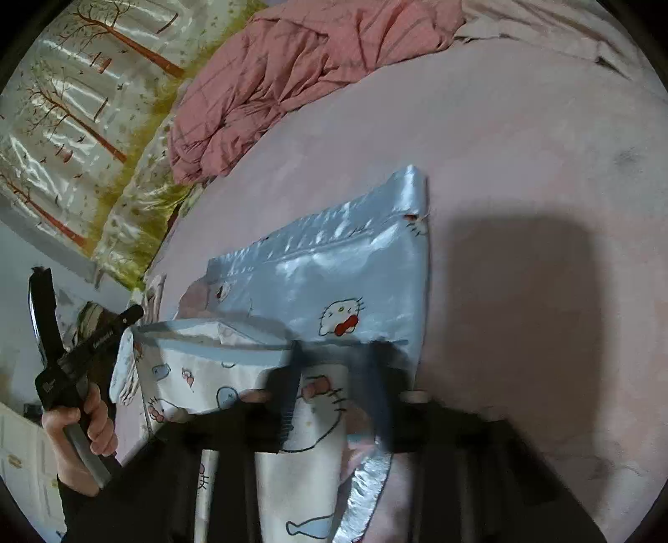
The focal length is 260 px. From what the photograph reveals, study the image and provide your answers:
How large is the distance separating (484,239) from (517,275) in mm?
25

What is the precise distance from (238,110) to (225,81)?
10.1 cm

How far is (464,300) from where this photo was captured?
0.338 ft

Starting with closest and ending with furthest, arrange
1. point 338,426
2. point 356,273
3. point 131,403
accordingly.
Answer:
point 338,426
point 356,273
point 131,403

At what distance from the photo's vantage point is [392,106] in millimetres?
214

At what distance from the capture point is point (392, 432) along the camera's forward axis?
63 mm

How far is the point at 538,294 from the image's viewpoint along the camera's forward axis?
8.0cm

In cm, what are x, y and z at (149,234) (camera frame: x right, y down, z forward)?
(-85.7, -21.6, 95.4)

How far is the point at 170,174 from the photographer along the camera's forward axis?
0.88 m

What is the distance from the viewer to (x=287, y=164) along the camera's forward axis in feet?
1.06

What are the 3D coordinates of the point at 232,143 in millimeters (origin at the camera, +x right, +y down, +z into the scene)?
(-277, -377, 588)

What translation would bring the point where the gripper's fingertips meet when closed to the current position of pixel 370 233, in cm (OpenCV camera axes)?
(2.1, -6.5, 2.2)

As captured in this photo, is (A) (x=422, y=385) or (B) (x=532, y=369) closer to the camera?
(B) (x=532, y=369)

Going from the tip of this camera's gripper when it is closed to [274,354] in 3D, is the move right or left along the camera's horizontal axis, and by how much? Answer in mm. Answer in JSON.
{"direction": "left", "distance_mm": 36}

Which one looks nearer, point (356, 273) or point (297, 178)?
point (356, 273)

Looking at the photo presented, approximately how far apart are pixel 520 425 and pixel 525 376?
0.74 inches

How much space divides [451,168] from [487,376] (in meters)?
0.12

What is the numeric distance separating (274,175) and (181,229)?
61.8cm

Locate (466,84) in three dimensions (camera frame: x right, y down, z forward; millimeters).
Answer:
(118, -176, 156)

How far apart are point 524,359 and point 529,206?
0.236ft

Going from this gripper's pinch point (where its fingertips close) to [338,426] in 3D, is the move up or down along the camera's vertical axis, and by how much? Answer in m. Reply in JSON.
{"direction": "down", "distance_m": 0.025}

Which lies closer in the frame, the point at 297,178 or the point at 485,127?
the point at 485,127

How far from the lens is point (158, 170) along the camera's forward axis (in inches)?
32.92

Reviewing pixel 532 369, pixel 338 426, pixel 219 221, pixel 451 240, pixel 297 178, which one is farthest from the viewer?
pixel 219 221

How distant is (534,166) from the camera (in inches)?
3.80

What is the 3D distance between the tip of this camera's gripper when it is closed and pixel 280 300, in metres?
0.08

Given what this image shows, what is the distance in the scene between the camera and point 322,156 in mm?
258
